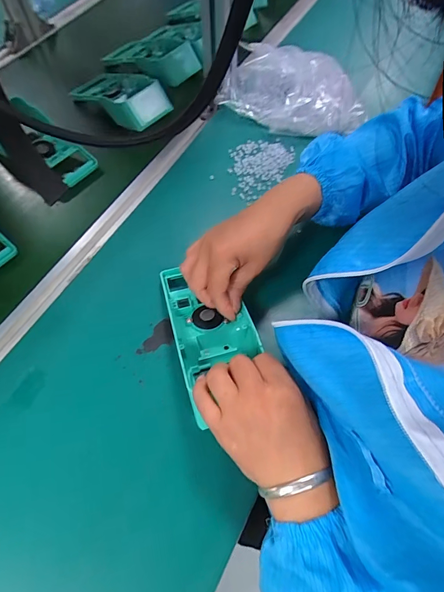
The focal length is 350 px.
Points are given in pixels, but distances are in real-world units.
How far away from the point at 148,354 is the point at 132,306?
0.070 metres

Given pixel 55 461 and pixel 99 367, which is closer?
pixel 55 461

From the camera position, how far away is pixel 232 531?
0.313 meters

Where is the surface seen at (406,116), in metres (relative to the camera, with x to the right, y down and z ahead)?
(0.197, -0.191, 0.377)

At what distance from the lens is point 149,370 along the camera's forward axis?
38.5 cm

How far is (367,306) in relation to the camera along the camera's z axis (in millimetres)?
306

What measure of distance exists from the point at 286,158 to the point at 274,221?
0.229 meters

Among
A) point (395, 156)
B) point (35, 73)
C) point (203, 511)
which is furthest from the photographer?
point (35, 73)

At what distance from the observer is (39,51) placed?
723 millimetres

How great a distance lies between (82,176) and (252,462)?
0.462 meters

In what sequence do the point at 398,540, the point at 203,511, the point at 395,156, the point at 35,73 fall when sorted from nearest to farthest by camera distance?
the point at 398,540 < the point at 203,511 < the point at 395,156 < the point at 35,73

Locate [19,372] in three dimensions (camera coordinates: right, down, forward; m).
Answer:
(-0.216, 0.082, 0.377)

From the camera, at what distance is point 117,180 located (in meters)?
0.569

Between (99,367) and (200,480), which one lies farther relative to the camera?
(99,367)

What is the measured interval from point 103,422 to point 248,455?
6.52 inches

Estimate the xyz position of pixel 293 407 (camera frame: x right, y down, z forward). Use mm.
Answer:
(55, 87, 275)

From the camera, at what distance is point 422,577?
0.616 feet

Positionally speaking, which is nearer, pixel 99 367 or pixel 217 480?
pixel 217 480

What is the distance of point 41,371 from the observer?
14.89 inches

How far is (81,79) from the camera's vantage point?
30.22 inches

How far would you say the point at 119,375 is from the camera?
0.380 metres

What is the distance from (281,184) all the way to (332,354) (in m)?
0.192

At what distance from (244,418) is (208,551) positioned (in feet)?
0.430
